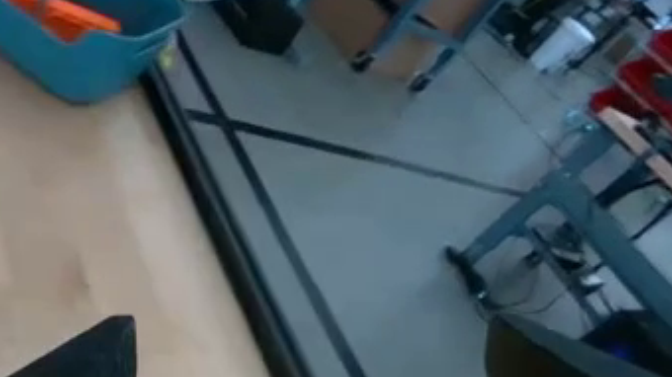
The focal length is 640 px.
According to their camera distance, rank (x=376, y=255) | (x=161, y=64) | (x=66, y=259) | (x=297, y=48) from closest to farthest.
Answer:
(x=66, y=259) → (x=161, y=64) → (x=376, y=255) → (x=297, y=48)

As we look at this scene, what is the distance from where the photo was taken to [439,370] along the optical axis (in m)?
2.164

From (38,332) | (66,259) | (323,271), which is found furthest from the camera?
(323,271)

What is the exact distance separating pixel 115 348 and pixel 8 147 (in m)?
0.386

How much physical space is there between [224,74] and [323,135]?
20.63 inches

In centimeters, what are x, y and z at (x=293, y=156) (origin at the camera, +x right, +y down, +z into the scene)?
(-18.1, -12.6, 260.5)

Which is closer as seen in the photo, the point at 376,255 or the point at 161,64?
the point at 161,64

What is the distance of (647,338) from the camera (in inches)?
84.16

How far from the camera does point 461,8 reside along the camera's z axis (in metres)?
3.868

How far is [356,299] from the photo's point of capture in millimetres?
2168

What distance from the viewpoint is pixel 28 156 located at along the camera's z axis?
0.422 metres

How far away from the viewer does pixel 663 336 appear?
2155 millimetres

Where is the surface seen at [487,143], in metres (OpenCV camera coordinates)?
(0.967, -0.290, 4.379)

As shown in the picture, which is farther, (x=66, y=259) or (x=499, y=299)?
(x=499, y=299)

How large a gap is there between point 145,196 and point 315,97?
108.00 inches

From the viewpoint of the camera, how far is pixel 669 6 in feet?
15.143

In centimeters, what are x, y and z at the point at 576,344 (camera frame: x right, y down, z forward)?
(3.3, 2.2, 9.3)

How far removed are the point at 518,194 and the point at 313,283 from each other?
90.81 inches

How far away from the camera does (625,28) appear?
16.821 feet

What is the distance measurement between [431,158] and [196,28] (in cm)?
143.8

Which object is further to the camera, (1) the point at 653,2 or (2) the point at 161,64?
(1) the point at 653,2

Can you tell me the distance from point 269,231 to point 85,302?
175.1 cm

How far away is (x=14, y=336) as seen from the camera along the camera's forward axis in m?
0.319
